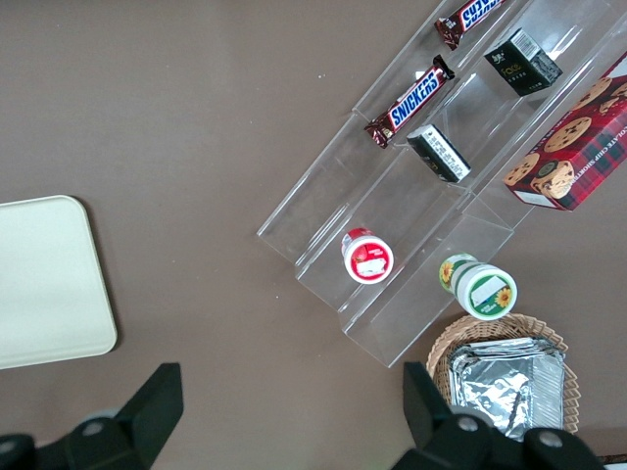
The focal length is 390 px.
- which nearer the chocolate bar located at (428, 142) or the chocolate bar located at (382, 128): chocolate bar located at (428, 142)
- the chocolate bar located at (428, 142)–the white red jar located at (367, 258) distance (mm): 144
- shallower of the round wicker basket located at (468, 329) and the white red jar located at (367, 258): white red jar
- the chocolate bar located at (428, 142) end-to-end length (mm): 78
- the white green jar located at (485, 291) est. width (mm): 50
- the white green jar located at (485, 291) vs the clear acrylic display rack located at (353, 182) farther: clear acrylic display rack
